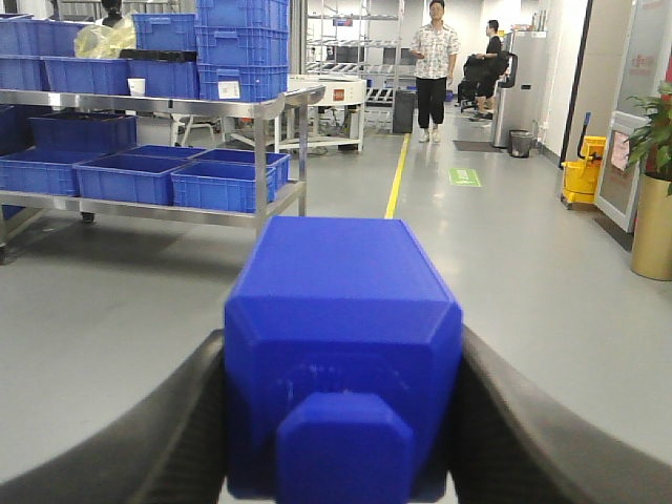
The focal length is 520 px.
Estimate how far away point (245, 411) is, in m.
0.101
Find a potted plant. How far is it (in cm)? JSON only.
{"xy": [652, 139], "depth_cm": 263.0}
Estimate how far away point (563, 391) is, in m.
1.814
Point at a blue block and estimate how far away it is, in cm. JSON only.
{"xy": [339, 307], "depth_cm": 10.7}
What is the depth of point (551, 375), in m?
1.904
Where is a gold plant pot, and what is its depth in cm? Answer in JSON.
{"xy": [652, 247], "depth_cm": 276.1}
